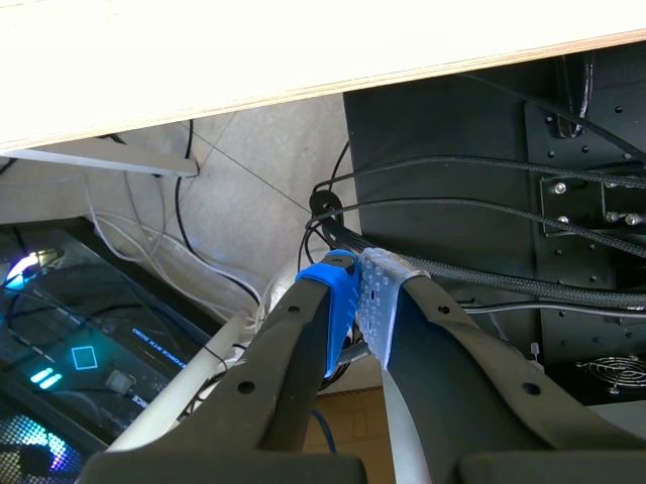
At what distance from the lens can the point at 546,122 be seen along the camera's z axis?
358mm

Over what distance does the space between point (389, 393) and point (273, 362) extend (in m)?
0.376

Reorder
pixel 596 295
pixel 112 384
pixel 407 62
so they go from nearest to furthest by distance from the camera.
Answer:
pixel 407 62 → pixel 596 295 → pixel 112 384

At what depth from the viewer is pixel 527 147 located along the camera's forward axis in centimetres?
36.1

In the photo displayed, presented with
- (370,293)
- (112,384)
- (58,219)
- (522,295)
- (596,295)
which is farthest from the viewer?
(58,219)

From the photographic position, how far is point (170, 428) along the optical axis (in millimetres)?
509

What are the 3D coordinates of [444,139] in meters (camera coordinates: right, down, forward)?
(0.112, -0.105, 0.375)

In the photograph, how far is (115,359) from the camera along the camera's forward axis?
706 mm

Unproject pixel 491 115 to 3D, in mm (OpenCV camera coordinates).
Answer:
(154, -126, 368)

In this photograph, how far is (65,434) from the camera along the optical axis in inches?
25.55

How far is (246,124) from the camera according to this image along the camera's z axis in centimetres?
87.3

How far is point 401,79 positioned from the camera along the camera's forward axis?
0.509ft

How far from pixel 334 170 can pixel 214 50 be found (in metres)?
0.723

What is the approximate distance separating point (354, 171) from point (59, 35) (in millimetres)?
268

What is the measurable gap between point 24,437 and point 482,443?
0.830m

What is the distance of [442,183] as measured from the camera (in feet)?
1.251

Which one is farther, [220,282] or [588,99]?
[220,282]

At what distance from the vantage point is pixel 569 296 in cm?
33.6

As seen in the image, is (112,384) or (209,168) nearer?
(112,384)

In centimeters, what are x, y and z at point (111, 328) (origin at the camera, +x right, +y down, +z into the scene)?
(-39.6, 14.5, 72.8)

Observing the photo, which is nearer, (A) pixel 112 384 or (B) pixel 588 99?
(B) pixel 588 99

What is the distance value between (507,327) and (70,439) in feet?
2.289

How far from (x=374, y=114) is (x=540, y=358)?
0.950 feet
